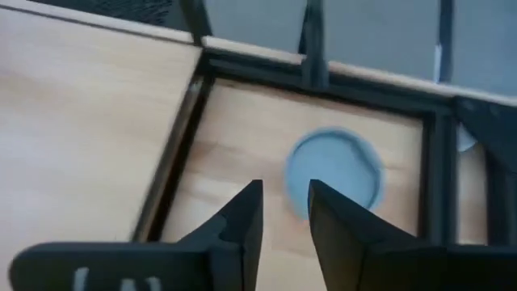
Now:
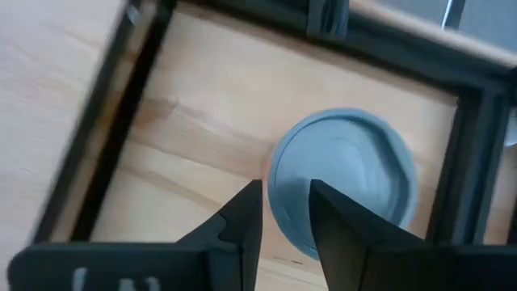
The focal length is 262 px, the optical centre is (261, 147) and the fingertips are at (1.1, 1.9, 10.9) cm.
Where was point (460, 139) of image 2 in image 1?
[427, 150]
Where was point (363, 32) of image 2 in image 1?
[342, 83]
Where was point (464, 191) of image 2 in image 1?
[434, 187]
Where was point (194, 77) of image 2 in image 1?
[228, 125]
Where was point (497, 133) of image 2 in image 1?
[450, 143]
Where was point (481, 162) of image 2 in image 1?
[443, 164]
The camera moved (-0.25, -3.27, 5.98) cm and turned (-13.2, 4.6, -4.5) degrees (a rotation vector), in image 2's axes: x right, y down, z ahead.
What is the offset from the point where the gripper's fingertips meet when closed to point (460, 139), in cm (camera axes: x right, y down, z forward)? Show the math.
In image 1: (427, 150)
Lens distortion: small
Corrected for the turn = (427, 150) rotated by (13.2, -4.6, 4.5) degrees = (403, 102)
Parallax in x = 403 − 460 = -57 px
Pixels from centre = 403 − 261 = 142 px
Depth = (focal length × move right − pixels from centre × move ahead) / parallax = (262 × (-0.25) − 142 × 5.98) / (-57) = (-65.5 − 849.16) / (-57) = -914.66 / (-57) = 16.0 cm
Right of the camera = (x − centre x) × depth / focal length = (460 − 261) × 16.0 / 262 = 12.2 cm
Down from the camera = (y − centre y) × depth / focal length = (139 − 147) × 16.0 / 262 = -0.5 cm
Offset = (right, down, depth) − fingertips = (12.2, -0.5, 16.0) − (1.1, 1.9, 10.9) = (11.1, -2.4, 5.1) cm
Between the fingers? no
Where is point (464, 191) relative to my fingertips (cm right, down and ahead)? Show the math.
In image 1: (434, 187)
Lens distortion: small
Corrected for the turn = (434, 187) rotated by (13.2, -4.6, 4.5) degrees = (402, 138)
Parallax in x = 402 − 464 = -62 px
Pixels from centre = 402 − 261 = 141 px
Depth = (focal length × move right − pixels from centre × move ahead) / parallax = (262 × (-0.25) − 141 × 5.98) / (-62) = (-65.5 − 843.18) / (-62) = -908.68 / (-62) = 14.7 cm
Right of the camera = (x − centre x) × depth / focal length = (464 − 261) × 14.7 / 262 = 11.4 cm
Down from the camera = (y − centre y) × depth / focal length = (191 − 147) × 14.7 / 262 = 2.5 cm
Offset = (right, down, depth) − fingertips = (11.4, 2.5, 14.7) − (1.1, 1.9, 10.9) = (10.3, 0.6, 3.8) cm
Between the fingers? no
